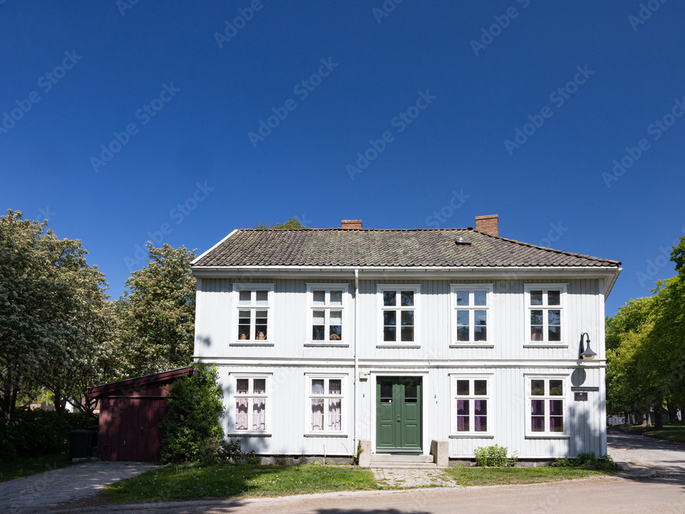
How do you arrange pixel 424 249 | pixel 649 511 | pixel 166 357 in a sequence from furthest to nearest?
1. pixel 166 357
2. pixel 424 249
3. pixel 649 511

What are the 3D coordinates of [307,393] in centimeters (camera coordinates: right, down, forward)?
(-109, 428, 1791)

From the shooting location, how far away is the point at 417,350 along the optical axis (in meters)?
18.1

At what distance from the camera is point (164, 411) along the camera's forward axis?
18.3 meters

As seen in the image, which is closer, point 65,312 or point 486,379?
point 486,379

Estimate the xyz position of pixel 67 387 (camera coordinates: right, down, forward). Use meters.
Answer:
(-13.00, 6.16, 26.89)

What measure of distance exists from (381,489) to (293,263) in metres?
7.64

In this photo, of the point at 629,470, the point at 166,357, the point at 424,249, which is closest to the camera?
the point at 629,470

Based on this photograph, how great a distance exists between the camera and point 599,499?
12.3m

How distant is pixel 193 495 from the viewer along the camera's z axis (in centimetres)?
1241

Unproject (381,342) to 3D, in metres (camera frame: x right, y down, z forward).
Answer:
(1.22, 2.72, 18.17)

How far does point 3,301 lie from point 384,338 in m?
12.4

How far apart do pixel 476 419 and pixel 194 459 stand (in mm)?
8745

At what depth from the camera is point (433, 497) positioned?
41.5 ft

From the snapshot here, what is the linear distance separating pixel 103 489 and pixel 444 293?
1106 cm

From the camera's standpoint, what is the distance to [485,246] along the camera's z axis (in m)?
20.4

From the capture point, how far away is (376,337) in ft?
59.8

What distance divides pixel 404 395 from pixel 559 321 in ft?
17.8

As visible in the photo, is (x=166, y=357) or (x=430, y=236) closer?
(x=430, y=236)

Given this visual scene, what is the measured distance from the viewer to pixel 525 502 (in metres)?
12.0

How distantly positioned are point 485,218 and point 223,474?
1420 centimetres

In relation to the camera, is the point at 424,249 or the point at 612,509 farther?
the point at 424,249

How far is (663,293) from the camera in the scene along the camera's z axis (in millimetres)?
33008
